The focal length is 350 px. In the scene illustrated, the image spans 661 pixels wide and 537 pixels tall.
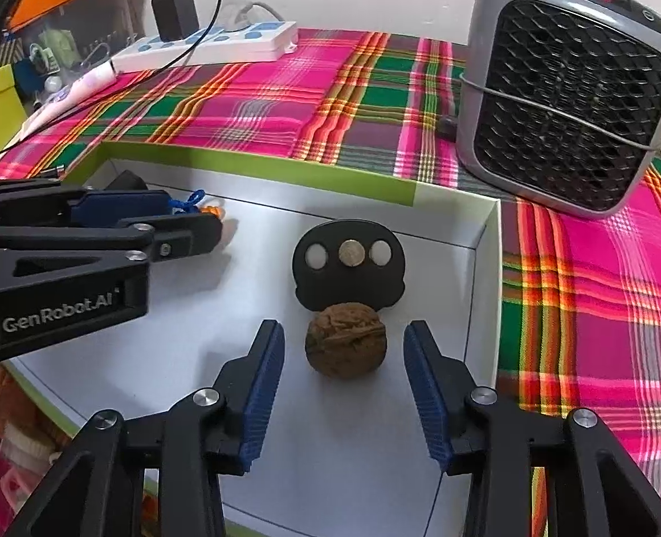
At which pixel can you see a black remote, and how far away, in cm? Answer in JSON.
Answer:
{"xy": [349, 267], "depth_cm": 13.7}

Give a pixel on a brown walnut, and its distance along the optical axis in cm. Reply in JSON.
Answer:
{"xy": [346, 340], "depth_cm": 11.8}

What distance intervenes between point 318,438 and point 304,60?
329 mm

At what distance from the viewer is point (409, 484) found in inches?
4.17

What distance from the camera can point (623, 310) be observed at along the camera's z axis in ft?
0.44

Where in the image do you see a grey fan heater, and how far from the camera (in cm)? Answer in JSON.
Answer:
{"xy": [568, 99], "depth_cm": 12.0}

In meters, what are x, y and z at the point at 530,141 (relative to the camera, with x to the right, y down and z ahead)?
(0.100, -0.062, 0.147)

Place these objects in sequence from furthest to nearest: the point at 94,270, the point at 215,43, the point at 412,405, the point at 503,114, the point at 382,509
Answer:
1. the point at 215,43
2. the point at 503,114
3. the point at 412,405
4. the point at 382,509
5. the point at 94,270

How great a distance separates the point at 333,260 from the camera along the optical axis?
139mm

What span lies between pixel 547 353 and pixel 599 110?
0.376 ft

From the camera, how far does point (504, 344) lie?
0.444 feet

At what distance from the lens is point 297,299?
15.2 centimetres

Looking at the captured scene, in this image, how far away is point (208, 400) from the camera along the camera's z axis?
7.8 centimetres

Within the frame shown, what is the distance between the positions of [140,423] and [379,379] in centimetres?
8.7

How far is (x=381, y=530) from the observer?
97 millimetres

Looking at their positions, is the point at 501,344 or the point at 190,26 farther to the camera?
the point at 190,26

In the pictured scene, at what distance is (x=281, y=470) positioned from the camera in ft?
0.37

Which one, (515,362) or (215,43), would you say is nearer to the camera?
(515,362)

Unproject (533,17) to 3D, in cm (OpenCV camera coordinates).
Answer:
(8.7, -10.6, 10.3)

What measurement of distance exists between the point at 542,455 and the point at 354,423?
0.07m
